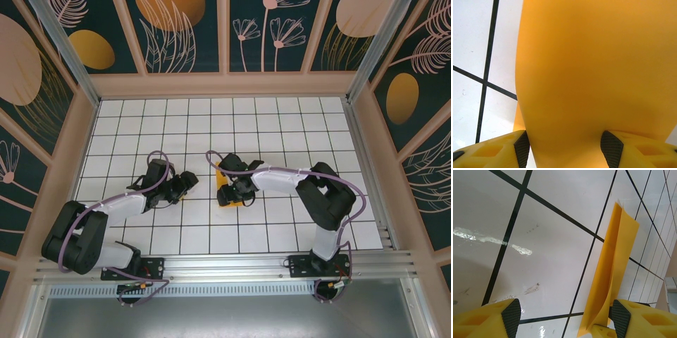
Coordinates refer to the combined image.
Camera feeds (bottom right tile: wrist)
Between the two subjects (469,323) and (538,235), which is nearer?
(469,323)

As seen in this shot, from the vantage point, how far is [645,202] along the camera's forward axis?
25.5 cm

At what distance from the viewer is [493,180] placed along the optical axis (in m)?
0.082

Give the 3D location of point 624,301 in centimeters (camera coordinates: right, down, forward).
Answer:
(3.6, 2.9, 8.4)

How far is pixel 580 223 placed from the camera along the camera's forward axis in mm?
143

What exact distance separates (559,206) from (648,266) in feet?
1.123

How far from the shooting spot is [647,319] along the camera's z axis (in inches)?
2.78

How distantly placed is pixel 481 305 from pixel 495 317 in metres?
0.035

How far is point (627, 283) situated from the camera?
28.1 cm

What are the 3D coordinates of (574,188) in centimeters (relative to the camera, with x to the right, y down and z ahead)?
(0.9, -6.1, 12.7)

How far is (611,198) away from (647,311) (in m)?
0.143

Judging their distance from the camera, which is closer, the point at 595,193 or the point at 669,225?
the point at 595,193

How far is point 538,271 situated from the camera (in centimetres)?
12.0

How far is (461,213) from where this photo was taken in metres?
0.075

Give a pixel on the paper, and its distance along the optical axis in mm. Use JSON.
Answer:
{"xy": [614, 264], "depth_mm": 212}

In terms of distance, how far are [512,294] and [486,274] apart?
2.7 centimetres

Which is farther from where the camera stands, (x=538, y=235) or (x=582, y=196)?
(x=582, y=196)

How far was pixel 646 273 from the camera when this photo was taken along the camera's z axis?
1.215 feet
